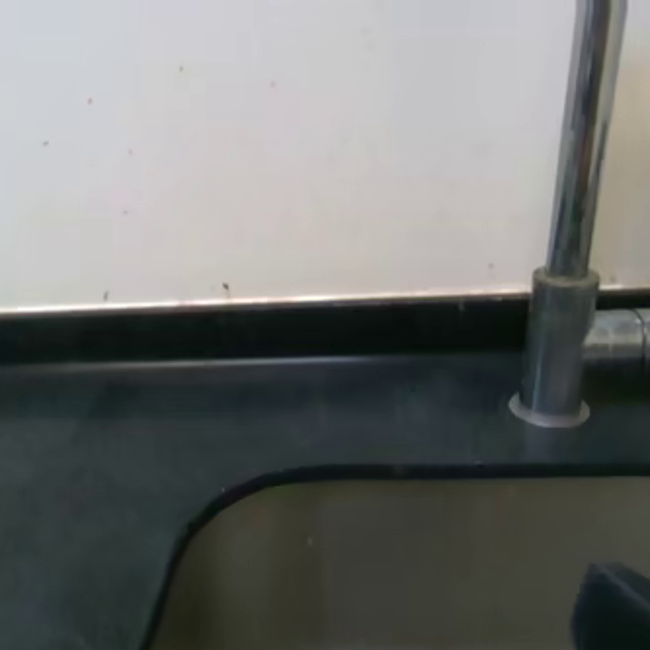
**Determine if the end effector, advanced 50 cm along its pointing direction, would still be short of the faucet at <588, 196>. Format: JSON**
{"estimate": false}

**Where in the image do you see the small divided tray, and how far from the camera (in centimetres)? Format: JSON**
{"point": null, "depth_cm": null}

